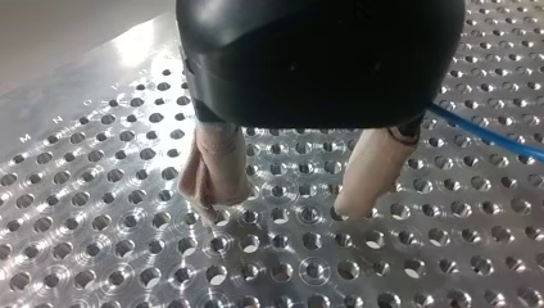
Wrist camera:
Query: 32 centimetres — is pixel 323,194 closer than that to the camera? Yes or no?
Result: yes
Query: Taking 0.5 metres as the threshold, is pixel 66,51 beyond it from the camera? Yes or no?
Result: no
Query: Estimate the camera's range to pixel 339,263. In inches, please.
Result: 6.6 inches
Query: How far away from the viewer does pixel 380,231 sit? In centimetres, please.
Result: 17.7 centimetres
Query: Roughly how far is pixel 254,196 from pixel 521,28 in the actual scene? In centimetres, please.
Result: 22.9 centimetres
